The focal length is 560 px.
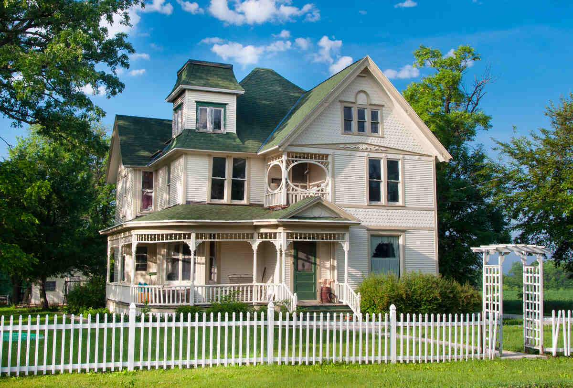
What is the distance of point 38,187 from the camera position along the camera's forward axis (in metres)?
21.0

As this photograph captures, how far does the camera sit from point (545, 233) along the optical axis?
28.9 meters

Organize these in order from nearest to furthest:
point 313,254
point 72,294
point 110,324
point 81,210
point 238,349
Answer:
point 110,324 → point 238,349 → point 313,254 → point 72,294 → point 81,210

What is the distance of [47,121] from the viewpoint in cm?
2547

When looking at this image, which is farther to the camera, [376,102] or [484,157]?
[484,157]

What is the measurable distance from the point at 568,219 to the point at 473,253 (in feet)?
21.7

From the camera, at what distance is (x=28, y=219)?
20844 millimetres

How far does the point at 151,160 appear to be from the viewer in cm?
2766

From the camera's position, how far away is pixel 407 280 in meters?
20.9

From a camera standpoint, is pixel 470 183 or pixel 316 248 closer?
pixel 316 248

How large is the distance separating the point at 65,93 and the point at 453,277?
2348 centimetres

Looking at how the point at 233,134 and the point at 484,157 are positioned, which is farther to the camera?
the point at 484,157

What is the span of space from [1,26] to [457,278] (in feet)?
89.3

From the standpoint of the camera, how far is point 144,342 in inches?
594

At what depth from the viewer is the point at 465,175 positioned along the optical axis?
117ft

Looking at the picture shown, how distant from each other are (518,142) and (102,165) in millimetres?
33343

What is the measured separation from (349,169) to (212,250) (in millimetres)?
6779

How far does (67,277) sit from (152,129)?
1707 cm

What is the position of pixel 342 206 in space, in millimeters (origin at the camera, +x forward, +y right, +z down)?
(23797, 2344, 513)

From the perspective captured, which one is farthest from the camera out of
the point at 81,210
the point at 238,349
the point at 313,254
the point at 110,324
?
the point at 81,210

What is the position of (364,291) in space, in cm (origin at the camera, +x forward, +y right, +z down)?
(2083, 286, 358)

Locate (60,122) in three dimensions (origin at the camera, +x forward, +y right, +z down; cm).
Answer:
(2523, -1008, -319)

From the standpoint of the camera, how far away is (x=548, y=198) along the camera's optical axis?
27250 millimetres
